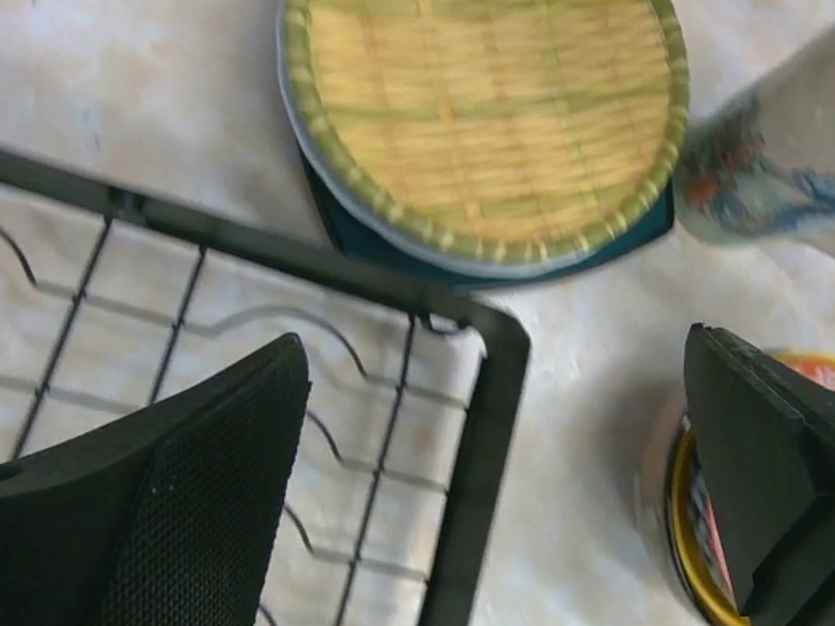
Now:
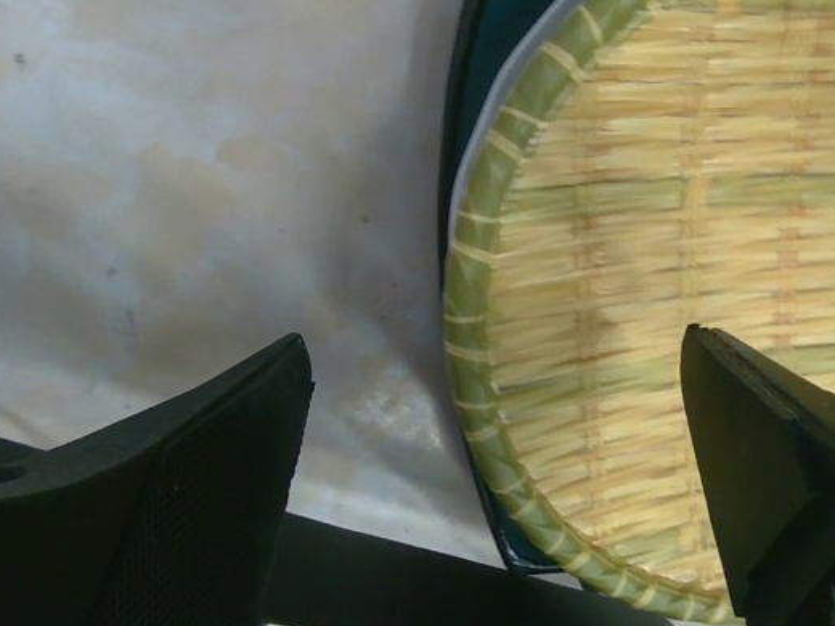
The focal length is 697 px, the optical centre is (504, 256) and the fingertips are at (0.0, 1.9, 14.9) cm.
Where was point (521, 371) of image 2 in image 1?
[339, 95]
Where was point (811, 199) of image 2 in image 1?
[494, 13]
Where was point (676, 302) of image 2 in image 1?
[429, 69]
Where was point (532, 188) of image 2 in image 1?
out of view
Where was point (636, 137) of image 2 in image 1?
out of view
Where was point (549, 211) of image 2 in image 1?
[342, 8]
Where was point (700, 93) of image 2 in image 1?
out of view
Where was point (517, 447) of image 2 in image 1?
[344, 140]
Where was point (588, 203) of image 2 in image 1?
[364, 6]
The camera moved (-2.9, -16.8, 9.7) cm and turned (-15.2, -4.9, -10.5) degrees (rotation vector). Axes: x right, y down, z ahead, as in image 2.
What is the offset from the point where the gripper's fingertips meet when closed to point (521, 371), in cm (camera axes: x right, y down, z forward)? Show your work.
Match in image 1: (339, 95)
Lens distortion: small
Without the rotation = (339, 95) rotated by (15.2, 4.9, 10.5) degrees = (439, -138)
Disparity in y = -138 - 371 = -509 px
Pixels from centre = -138 - 256 = -394 px
Depth = (focal length · move down - pixels from centre · move ahead) / disparity = (697 · (-16.8) - (-394) · 9.7) / (-509) = (-11709.6 - (-3821.8)) / (-509) = -7887.8 / (-509) = 15.5 cm
Right of the camera = (x - centre x) · depth / focal length = (521 - 504) · 15.5 / 697 = 0.4 cm
Down from the camera = (y - centre y) · depth / focal length = (371 - 256) · 15.5 / 697 = 2.6 cm
Offset = (right, down, depth) - fingertips = (0.4, 2.6, 15.5) - (0.0, 1.9, 14.9) = (0.4, 0.7, 0.6) cm
Would the fingertips close on that exact spot? yes
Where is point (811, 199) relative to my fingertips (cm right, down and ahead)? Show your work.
Match in image 1: (494, 13)
Lens distortion: small
Without the rotation = (494, 13) rotated by (15.2, 4.9, 10.5) degrees = (627, -214)
Disparity in y = -214 - 199 = -413 px
Pixels from centre = -214 - 256 = -470 px
Depth = (focal length · move down - pixels from centre · move ahead) / disparity = (697 · (-16.8) - (-470) · 9.7) / (-413) = (-11709.6 - (-4559)) / (-413) = -7150.6 / (-413) = 17.3 cm
Right of the camera = (x - centre x) · depth / focal length = (811 - 504) · 17.3 / 697 = 7.6 cm
Down from the camera = (y - centre y) · depth / focal length = (199 - 256) · 17.3 / 697 = -1.4 cm
Offset = (right, down, depth) - fingertips = (7.6, -1.4, 17.3) - (0.0, 1.9, 14.9) = (7.6, -3.3, 2.4) cm
Would the fingertips close on that exact spot? no
